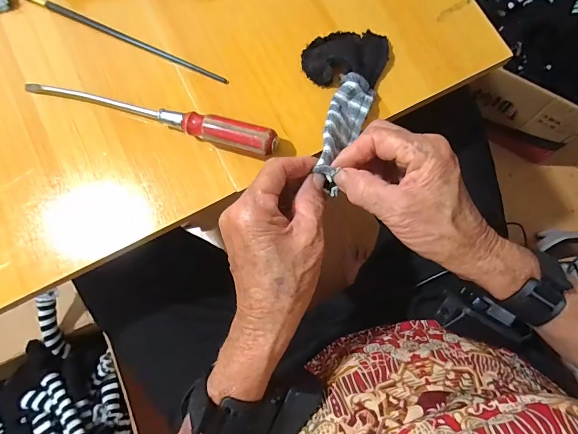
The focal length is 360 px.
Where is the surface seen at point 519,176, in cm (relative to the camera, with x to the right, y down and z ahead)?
(53.9, -9.6, 79.9)

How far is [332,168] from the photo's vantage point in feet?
0.88

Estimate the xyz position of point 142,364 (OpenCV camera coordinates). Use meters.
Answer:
(-0.166, 0.169, 0.435)

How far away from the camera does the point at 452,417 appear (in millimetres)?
234

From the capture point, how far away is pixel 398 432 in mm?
238

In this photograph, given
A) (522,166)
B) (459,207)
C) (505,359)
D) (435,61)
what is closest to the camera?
(459,207)

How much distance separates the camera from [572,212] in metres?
0.79

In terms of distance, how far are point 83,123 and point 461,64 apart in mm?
363

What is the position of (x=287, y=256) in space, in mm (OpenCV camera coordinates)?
(0, 26, 237)

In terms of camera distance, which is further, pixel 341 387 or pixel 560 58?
pixel 560 58

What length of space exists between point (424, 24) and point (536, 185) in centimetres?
63.2

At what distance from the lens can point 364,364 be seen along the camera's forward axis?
0.29 m

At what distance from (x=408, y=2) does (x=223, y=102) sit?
8.34 inches

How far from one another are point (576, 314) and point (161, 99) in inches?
15.36

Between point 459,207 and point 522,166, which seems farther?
point 522,166

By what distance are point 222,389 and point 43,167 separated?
0.866 ft

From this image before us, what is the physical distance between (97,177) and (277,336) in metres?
0.23

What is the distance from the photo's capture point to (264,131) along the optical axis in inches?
12.29

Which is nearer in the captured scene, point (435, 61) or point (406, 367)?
point (406, 367)

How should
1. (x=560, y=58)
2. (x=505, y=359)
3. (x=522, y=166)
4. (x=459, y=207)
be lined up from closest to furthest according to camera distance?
(x=459, y=207) → (x=505, y=359) → (x=560, y=58) → (x=522, y=166)

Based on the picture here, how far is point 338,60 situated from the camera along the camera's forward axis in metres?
0.33

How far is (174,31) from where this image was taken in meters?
0.37

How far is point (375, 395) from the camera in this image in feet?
0.86
